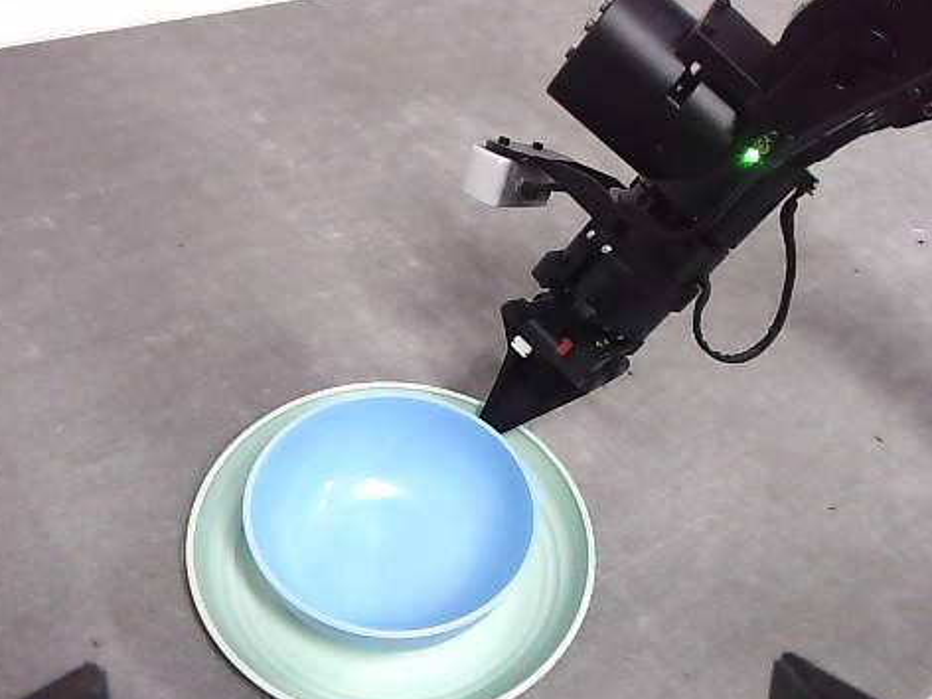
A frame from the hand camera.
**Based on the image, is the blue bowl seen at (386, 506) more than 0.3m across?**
No.

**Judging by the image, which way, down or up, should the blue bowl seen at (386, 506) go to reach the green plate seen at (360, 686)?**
down

